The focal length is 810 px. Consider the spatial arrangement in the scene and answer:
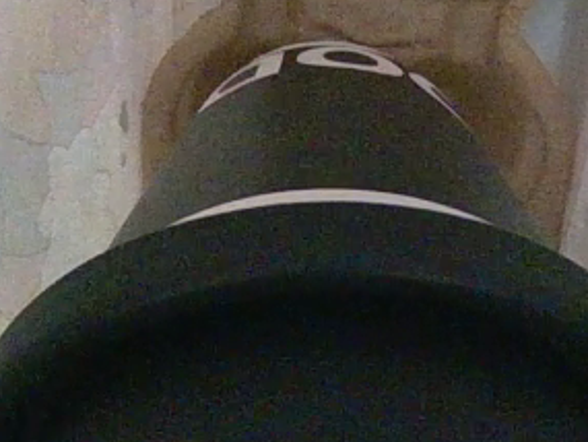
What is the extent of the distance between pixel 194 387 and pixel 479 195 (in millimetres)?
47

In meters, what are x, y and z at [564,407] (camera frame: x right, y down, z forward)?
(0.025, 0.017, 0.072)

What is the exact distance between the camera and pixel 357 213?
76 mm

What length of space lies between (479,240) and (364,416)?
2.2 centimetres

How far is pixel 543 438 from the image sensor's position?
6.7 cm

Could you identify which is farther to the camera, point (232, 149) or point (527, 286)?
point (232, 149)

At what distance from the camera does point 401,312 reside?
7.3cm

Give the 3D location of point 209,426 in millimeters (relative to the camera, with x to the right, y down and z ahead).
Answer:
(-7, 17, 66)

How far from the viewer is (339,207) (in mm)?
77

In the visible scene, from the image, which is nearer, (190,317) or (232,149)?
(190,317)

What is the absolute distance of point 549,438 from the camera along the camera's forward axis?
0.221ft

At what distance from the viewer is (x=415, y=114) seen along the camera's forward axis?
0.396ft

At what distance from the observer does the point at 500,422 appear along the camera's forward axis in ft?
0.22

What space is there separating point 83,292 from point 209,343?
1.4 centimetres

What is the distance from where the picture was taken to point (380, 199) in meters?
0.09

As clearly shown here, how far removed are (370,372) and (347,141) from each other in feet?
0.14

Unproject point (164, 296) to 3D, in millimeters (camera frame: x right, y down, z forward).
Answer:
(-11, 7, 72)

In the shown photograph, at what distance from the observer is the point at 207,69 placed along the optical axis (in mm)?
192
